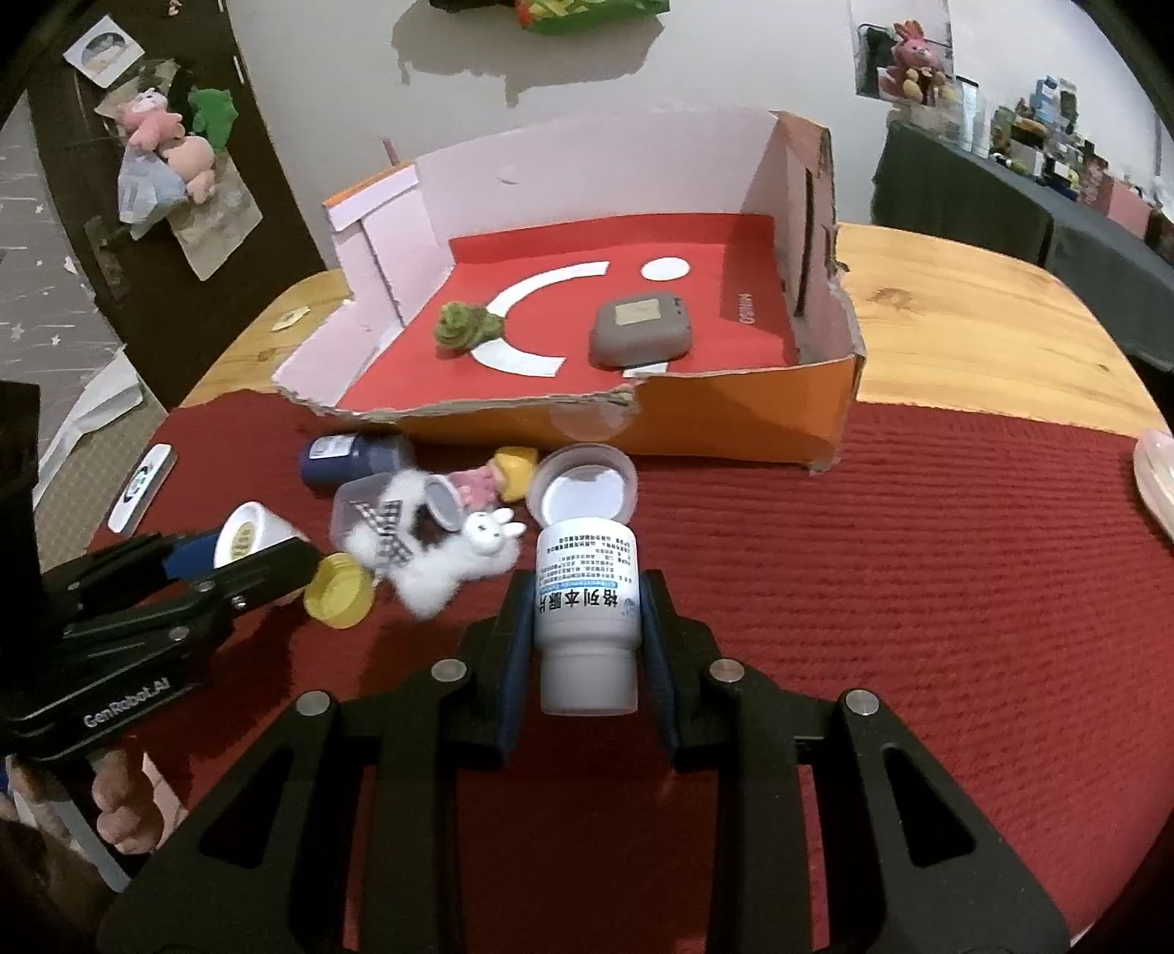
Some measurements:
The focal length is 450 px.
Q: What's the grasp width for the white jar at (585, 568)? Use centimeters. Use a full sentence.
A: A grasp on the white jar at (585, 568) requires a jaw opening of about 2.5 centimeters.
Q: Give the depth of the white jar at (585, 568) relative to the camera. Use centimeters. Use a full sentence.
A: The estimated depth of the white jar at (585, 568) from the camera is 10.5 centimeters.
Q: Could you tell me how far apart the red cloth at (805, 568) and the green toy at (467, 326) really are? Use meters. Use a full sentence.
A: The distance of the red cloth at (805, 568) from the green toy at (467, 326) is about 0.207 meters.
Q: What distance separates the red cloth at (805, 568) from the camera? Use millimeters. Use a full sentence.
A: Seen from the camera, the red cloth at (805, 568) lies at a depth of 139 millimeters.
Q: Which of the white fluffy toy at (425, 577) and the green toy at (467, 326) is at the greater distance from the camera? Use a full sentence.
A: For the white fluffy toy at (425, 577) versus the green toy at (467, 326), the deeper object is the green toy.
